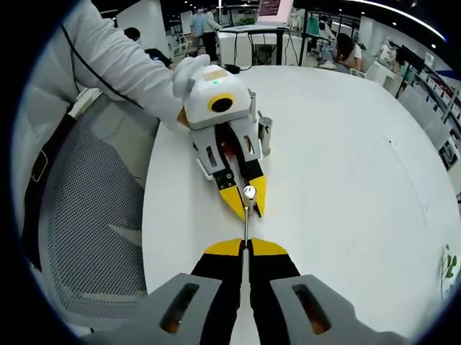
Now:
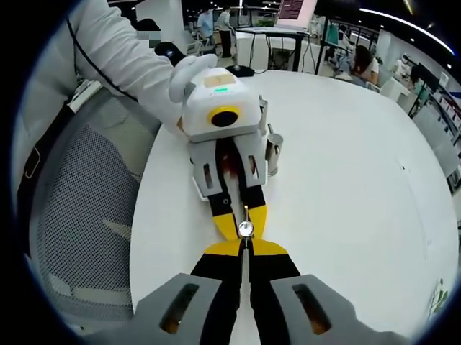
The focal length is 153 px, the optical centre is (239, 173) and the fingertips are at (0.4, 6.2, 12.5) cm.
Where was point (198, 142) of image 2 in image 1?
[199, 129]
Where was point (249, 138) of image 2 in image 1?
[243, 121]
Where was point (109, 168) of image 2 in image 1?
[113, 172]
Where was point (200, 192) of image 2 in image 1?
[205, 170]
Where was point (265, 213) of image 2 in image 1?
[264, 183]
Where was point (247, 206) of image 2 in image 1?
[247, 180]
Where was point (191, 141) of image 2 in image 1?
[194, 129]
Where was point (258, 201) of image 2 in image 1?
[256, 173]
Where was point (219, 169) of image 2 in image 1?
[220, 150]
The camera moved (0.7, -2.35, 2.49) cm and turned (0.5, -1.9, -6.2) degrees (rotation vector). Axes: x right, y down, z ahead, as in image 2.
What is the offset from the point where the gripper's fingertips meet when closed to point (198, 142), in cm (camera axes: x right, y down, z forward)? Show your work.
In image 1: (199, 129)
Lens distortion: too large to triangulate
Estimated depth ≈ 15.8 cm
Right of the camera ≈ -4.5 cm
Down from the camera ≈ -3.3 cm
From the fingertips = (right, down, depth) - fingertips = (-4.5, -3.3, 15.8) - (0.4, 6.2, 12.5) = (-4.9, -9.5, 3.3) cm
Between the fingers? no
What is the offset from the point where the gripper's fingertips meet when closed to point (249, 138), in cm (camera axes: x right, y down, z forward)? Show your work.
In image 1: (243, 121)
Lens distortion: small
Without the rotation = (243, 121) rotated by (-0.5, 1.9, 6.2) degrees = (254, 123)
Disparity in y = 123 - 138 = -15 px
Pixels from centre = 123 - 173 = -50 px
Depth = (focal length × move down - pixels from centre × move ahead) / disparity = (153 × (-2.35) - (-50) × 2.49) / (-15) = (-359.55 - (-124.5)) / (-15) = -235.05 / (-15) = 15.7 cm
Right of the camera = (x - centre x) × depth / focal length = (249 - 239) × 15.7 / 153 = 1.0 cm
Down from the camera = (y - centre y) × depth / focal length = (138 - 173) × 15.7 / 153 = -3.6 cm
From the fingertips = (right, down, depth) - fingertips = (1.0, -3.6, 15.7) - (0.4, 6.2, 12.5) = (0.6, -9.8, 3.2) cm
Between the fingers? no
